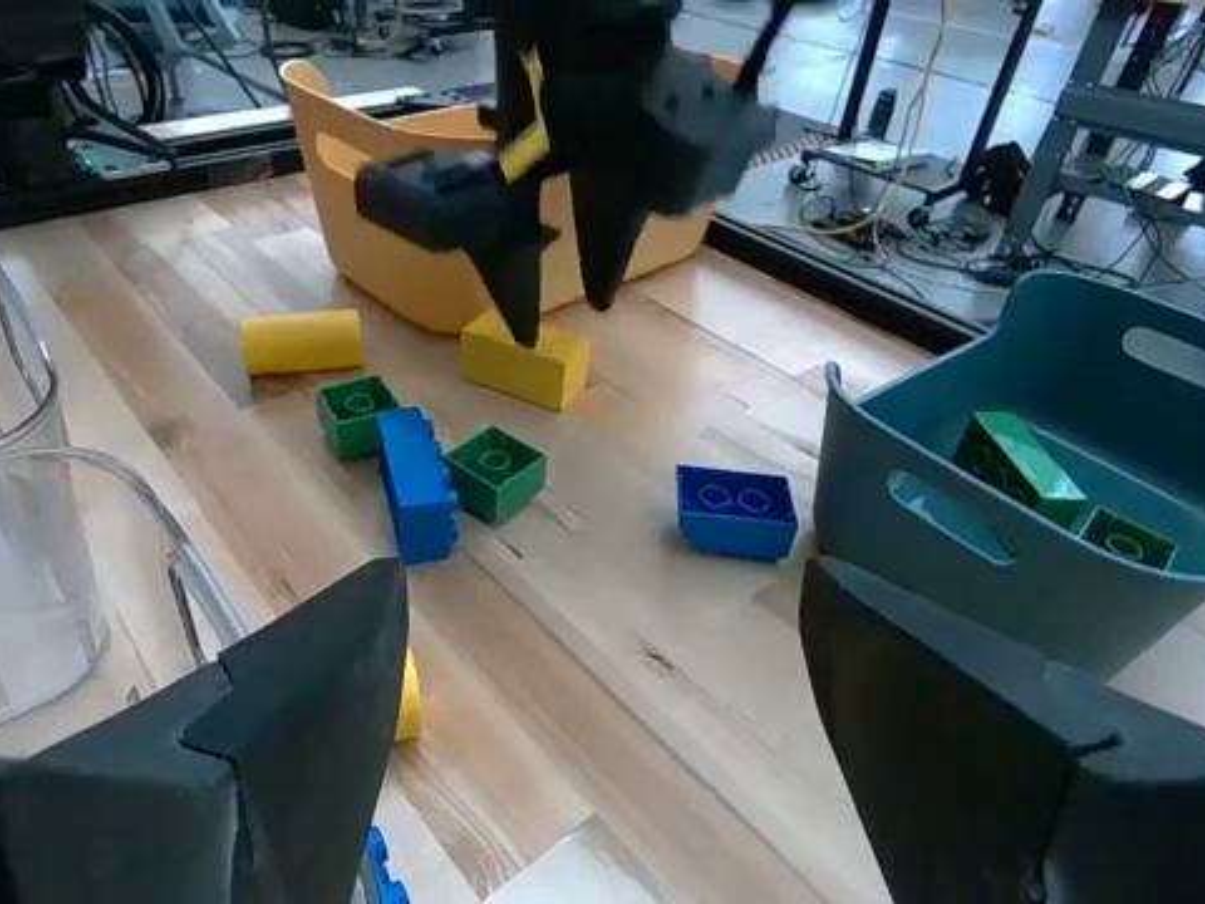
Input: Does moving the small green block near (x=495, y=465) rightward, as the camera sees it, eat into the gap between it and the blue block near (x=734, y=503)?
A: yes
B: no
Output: A
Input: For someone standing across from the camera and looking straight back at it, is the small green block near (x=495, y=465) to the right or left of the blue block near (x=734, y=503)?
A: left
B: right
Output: B
